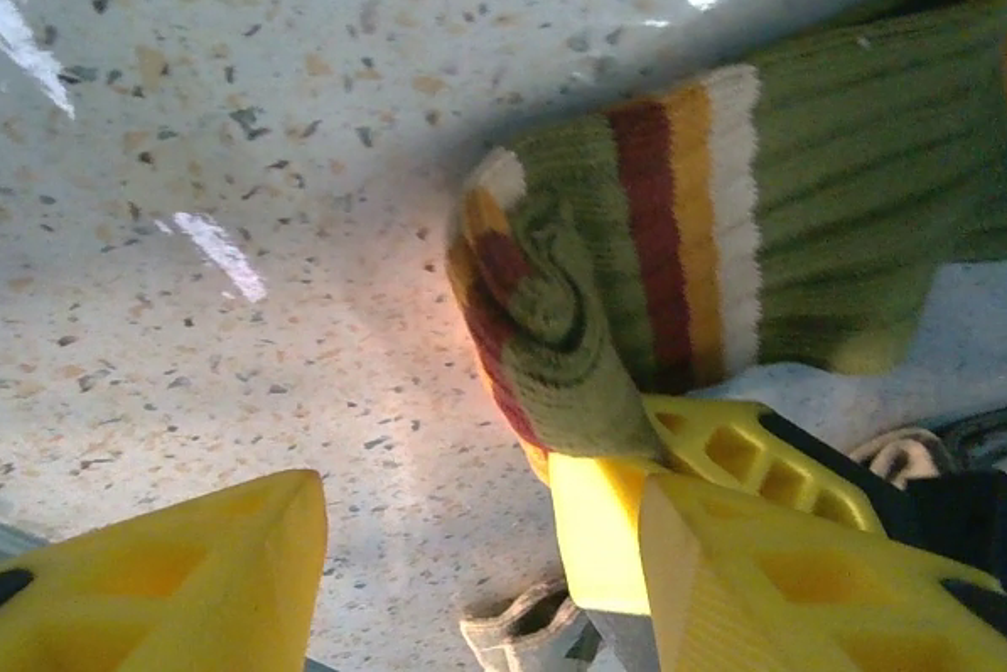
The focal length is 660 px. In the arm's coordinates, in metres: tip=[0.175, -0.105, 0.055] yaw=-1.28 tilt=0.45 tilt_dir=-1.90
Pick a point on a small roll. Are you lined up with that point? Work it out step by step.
Small roll: pixel (549, 318)
Going straight down, the gripper lands at: (394, 293)
Gap right in the image ≈ 0.020 m
Gap up in the image ≈ 0.009 m (as if seen from straight overhead; perspective puts the point's pixel below the landing spot)
Image right, in the arm's axes = (cos(yaw), sin(yaw)) = (cos(-1.28), sin(-1.28)) = (0.287, -0.958)
Image up, in the arm's axes = (-sin(yaw), cos(yaw)) = (0.958, 0.287)
Move = gap right * image right + gap up * image up = 0.020 * (0.287, -0.958) + 0.009 * (0.958, 0.287) = (0.014, -0.017) m
New position = tip + move = (0.175, -0.105) + (0.014, -0.017) = (0.189, -0.122) m
Distance to move = sqrt(0.014^2 + (-0.017)^2) = 0.022 m
Lined up (within 0.02 m)? 0.022 >= 0.02, so no
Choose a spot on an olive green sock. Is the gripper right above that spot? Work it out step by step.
Olive green sock: pixel (810, 200)
Going straight down, the gripper lands at: (394, 293)
Gap right in the image ≈ 0.084 m
Gap up in the image ≈ 0.008 m
Image right, in the arm's axes = (cos(yaw), sin(yaw)) = (cos(-1.28), sin(-1.28)) = (0.287, -0.958)
Image up, in the arm's axes = (-sin(yaw), cos(yaw)) = (0.958, 0.287)
Move = gap right * image right + gap up * image up = 0.084 * (0.287, -0.958) + 0.008 * (0.958, 0.287) = (0.032, -0.078) m
New position = tip + move = (0.175, -0.105) + (0.032, -0.078) = (0.207, -0.183) m
Distance to move = sqrt(0.032^2 + (-0.078)^2) = 0.084 m
Lined up (within 0.02 m)? 0.084 >= 0.02, so no
